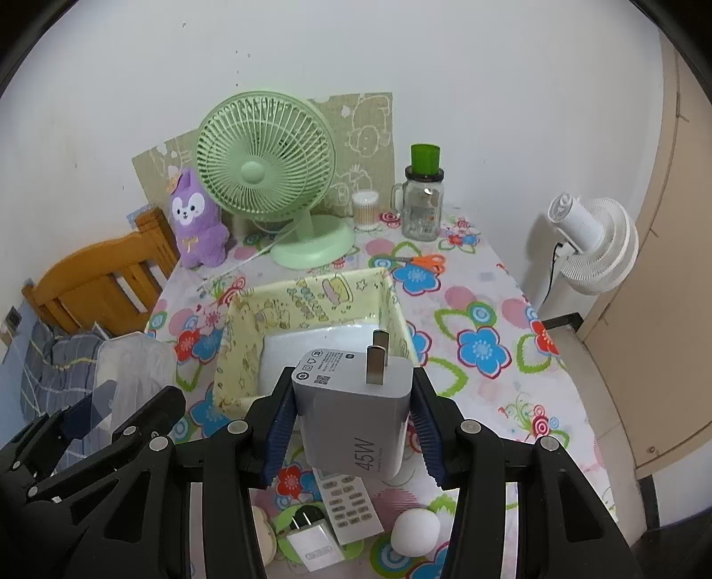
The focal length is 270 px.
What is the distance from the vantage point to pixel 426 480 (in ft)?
0.799

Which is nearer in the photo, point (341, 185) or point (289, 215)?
point (289, 215)

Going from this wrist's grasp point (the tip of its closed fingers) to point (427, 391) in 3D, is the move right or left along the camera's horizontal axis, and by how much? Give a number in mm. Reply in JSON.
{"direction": "right", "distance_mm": 26}

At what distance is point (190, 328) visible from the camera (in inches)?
16.76

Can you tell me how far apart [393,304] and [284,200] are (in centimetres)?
21.9

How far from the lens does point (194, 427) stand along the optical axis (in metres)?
0.300

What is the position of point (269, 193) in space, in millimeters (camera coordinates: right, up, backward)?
(-119, 156, -349)

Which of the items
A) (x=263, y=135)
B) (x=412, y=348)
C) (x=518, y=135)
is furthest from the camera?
(x=518, y=135)

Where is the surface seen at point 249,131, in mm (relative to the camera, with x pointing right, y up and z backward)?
(-130, 216, -274)

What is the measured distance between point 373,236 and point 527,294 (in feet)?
2.431

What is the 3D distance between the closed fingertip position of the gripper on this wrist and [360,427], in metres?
0.032

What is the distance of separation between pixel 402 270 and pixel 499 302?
0.582 ft

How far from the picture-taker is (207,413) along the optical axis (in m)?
0.315

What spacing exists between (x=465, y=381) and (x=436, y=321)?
103 mm

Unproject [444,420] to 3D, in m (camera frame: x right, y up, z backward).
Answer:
(0.029, -0.037, -0.079)

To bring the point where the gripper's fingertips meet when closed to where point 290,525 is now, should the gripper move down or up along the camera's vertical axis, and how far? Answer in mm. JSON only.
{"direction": "down", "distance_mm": 191}

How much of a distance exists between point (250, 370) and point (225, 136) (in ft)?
0.995

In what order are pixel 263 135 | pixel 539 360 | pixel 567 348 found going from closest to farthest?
pixel 263 135 → pixel 539 360 → pixel 567 348

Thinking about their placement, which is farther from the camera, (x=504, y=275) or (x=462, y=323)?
(x=504, y=275)

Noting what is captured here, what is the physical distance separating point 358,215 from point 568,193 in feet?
2.231

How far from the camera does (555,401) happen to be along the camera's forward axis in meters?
0.275

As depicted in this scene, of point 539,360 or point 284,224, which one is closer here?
point 539,360

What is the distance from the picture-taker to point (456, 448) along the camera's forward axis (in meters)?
0.068

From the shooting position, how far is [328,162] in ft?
1.113

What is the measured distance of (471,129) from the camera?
48.5 centimetres

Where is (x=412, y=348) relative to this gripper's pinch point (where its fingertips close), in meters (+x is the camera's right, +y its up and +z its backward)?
(0.054, -0.005, -0.123)

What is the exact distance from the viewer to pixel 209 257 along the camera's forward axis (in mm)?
522
